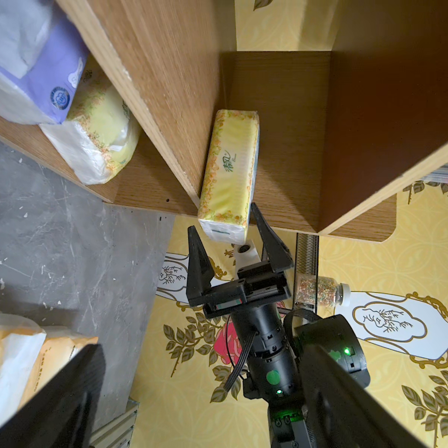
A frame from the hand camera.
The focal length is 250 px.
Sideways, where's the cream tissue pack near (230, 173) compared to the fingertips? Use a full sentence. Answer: The TCP must translate sideways to align with the cream tissue pack near (230, 173), by 3.4 cm to the right.
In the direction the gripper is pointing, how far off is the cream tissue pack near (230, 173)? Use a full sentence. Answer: The fingertips would come level with the cream tissue pack near (230, 173) after a forward move of 19.0 cm.
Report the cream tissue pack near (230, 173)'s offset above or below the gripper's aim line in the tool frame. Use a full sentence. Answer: From the hand camera's perspective, the cream tissue pack near (230, 173) is offset from the gripper centerline by 0.9 cm up.
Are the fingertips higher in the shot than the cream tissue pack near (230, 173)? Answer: No.
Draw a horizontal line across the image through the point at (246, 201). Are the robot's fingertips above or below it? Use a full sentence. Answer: The robot's fingertips appear below the point at (246, 201) in the image.
